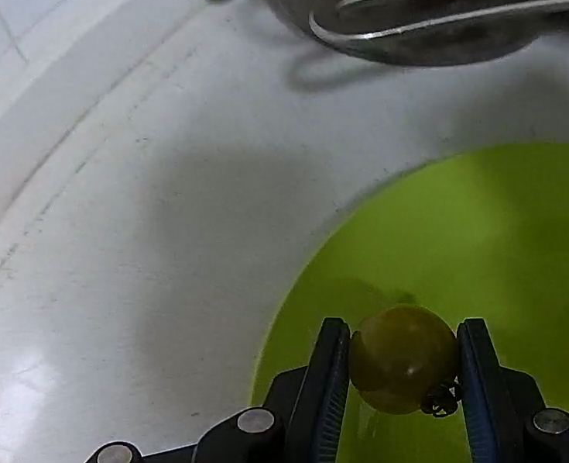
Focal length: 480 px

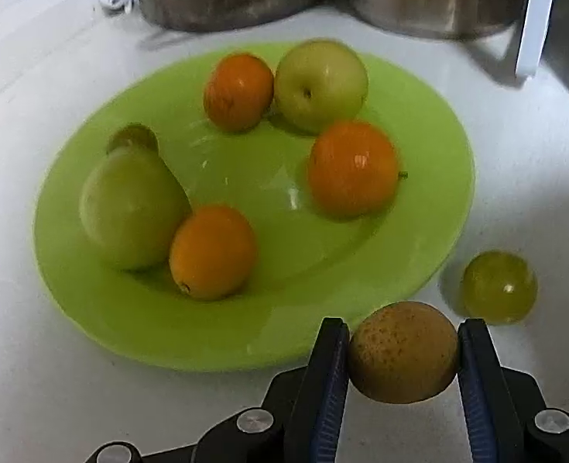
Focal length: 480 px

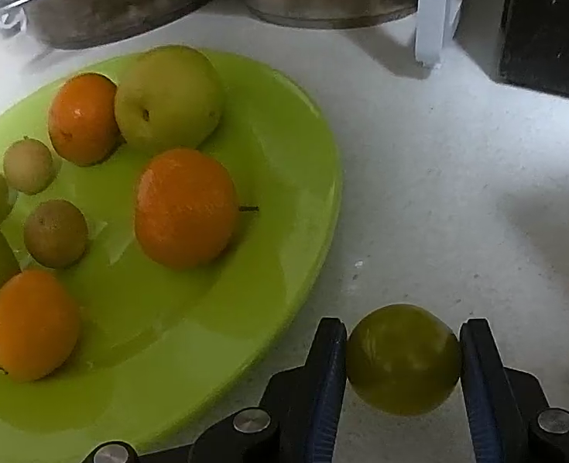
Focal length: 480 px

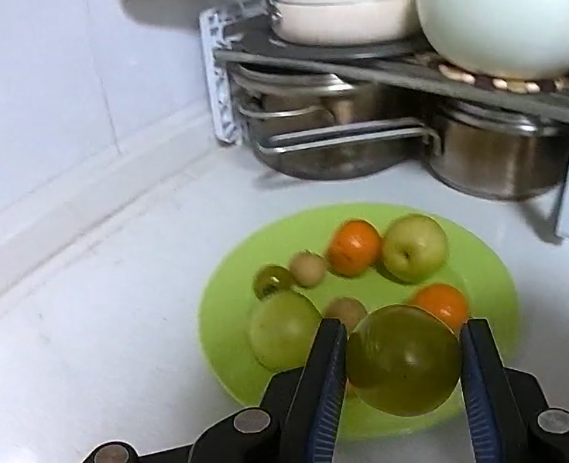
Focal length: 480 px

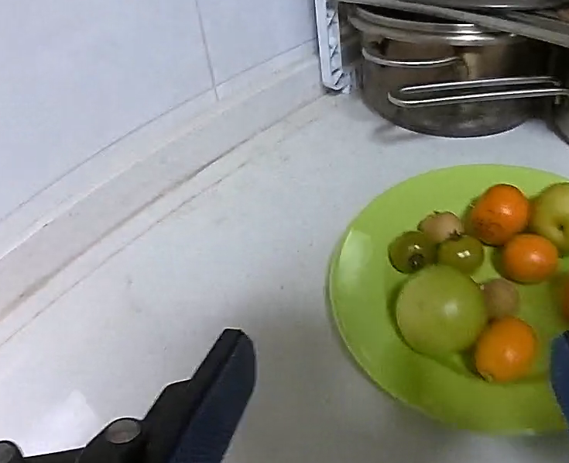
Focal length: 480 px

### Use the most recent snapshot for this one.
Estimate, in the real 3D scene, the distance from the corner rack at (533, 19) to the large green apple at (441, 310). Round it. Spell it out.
Twenty-five centimetres.

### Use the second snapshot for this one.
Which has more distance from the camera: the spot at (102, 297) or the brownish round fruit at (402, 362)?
The spot at (102, 297).

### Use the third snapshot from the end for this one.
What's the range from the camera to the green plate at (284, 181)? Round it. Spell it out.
Eighteen centimetres.

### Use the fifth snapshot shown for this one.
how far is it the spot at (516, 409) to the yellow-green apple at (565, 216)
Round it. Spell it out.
Thirteen centimetres.

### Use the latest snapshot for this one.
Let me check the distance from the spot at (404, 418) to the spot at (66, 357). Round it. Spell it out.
Twenty-three centimetres.

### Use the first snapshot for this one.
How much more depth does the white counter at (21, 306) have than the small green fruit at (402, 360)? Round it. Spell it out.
Eleven centimetres.

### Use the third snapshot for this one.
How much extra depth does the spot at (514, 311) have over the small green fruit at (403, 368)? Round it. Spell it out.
Four centimetres.

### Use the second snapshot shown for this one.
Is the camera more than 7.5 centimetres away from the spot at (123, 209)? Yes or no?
Yes.

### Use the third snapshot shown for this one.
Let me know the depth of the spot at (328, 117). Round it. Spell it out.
Twenty-three centimetres.

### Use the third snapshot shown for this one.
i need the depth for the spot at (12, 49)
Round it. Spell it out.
Thirty-six centimetres.

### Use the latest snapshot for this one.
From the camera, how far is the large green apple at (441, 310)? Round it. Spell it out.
Twenty-three centimetres.

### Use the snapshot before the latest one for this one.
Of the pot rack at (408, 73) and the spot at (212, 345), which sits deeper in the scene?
The pot rack at (408, 73).

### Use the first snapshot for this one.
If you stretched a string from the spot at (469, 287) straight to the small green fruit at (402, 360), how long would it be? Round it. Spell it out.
Eight centimetres.

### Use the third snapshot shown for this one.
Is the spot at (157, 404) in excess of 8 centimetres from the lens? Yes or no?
Yes.

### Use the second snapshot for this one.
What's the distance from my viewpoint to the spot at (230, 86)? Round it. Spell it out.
Twenty-four centimetres.

